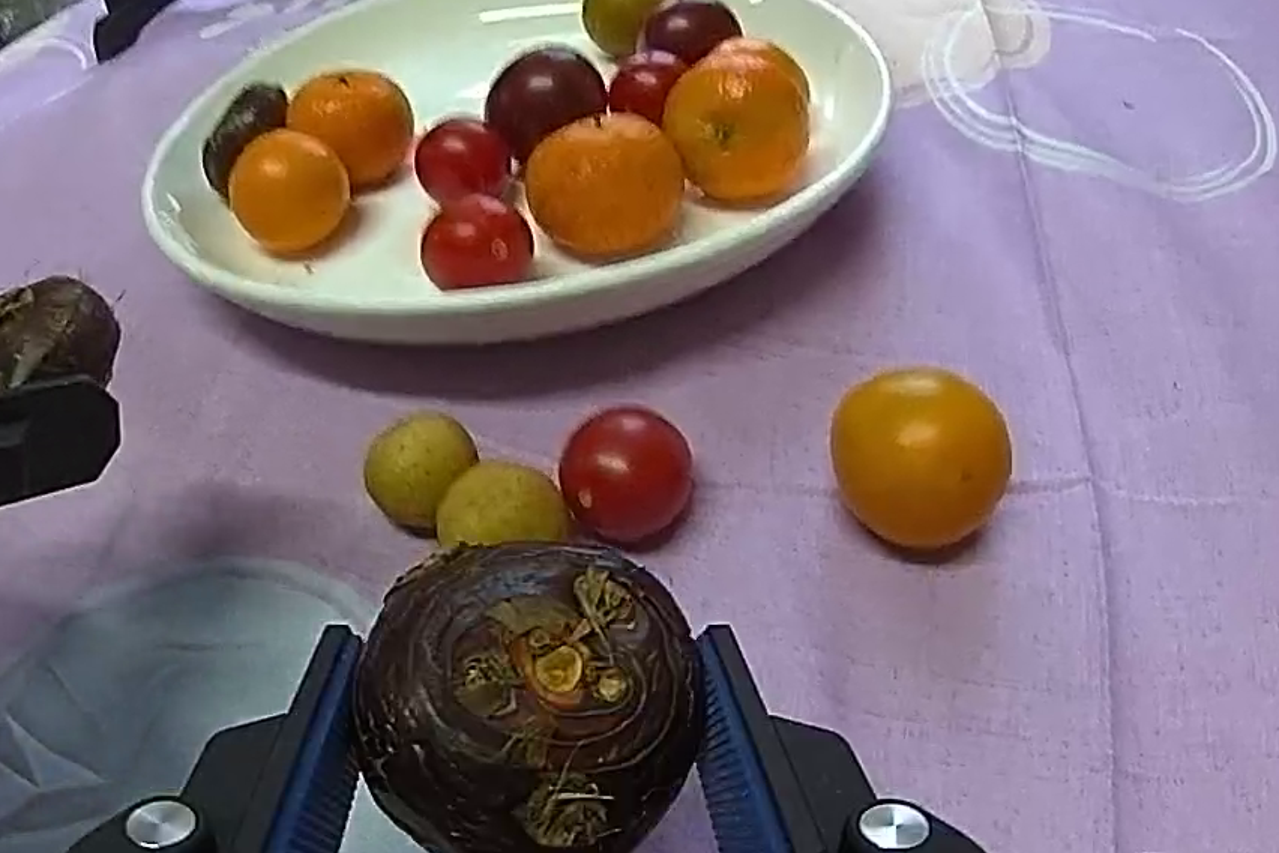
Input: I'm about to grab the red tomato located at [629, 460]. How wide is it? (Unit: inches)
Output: about 1.1in
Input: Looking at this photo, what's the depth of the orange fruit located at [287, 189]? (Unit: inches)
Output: about 10.7in
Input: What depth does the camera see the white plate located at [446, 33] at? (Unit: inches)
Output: about 15.2in
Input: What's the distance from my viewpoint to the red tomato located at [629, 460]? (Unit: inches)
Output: about 7.7in
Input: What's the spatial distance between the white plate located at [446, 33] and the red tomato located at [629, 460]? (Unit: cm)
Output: about 26.9cm
